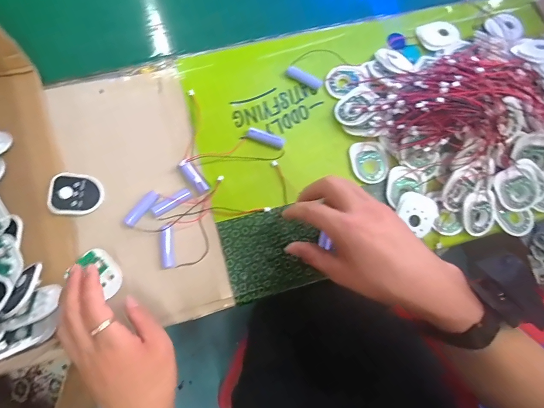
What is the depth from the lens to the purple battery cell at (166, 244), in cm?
40.6
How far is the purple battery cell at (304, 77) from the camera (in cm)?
47.3
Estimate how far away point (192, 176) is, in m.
0.418
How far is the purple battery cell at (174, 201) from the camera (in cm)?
41.9
